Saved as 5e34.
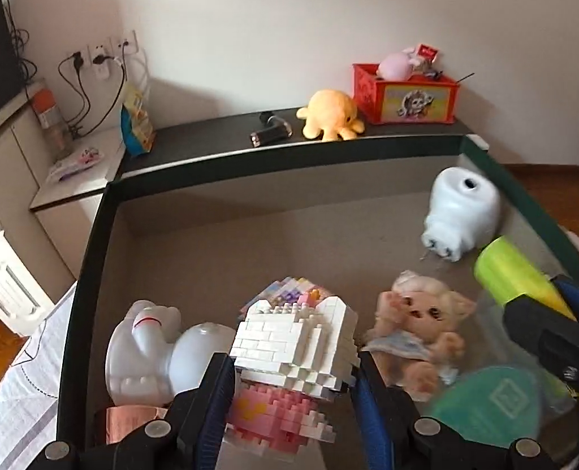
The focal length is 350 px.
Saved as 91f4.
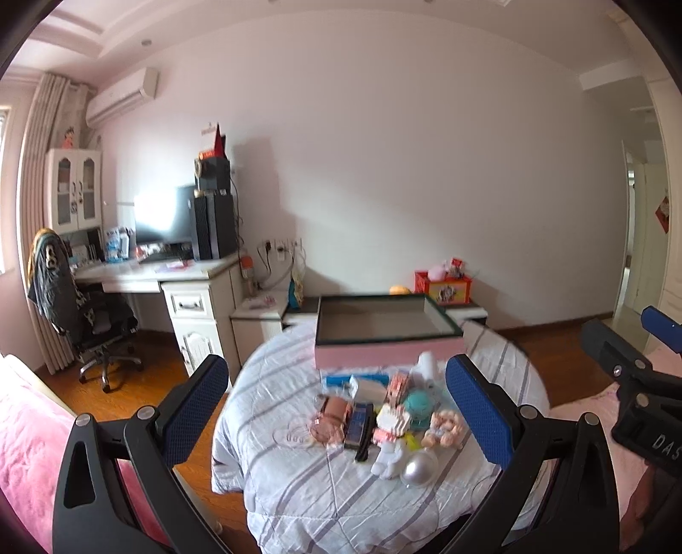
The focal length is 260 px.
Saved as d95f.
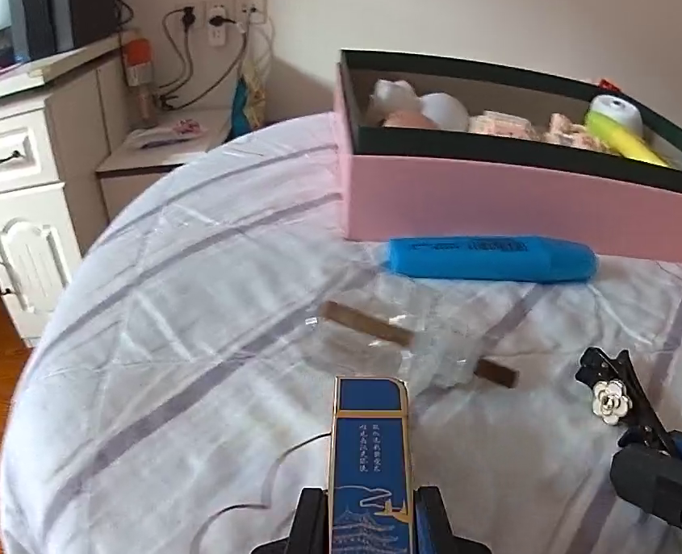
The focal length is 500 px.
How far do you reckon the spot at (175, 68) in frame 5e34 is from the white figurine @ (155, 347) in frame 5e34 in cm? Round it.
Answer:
Close to 114 cm.
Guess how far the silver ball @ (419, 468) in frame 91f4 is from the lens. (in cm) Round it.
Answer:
The depth is 21 cm.
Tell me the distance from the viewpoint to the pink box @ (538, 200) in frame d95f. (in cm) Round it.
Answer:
I'd say 24 cm.
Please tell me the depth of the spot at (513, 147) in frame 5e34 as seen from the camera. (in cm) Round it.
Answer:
Estimated at 151 cm.
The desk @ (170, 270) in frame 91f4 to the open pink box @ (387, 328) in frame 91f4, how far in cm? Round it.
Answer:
Close to 116 cm.
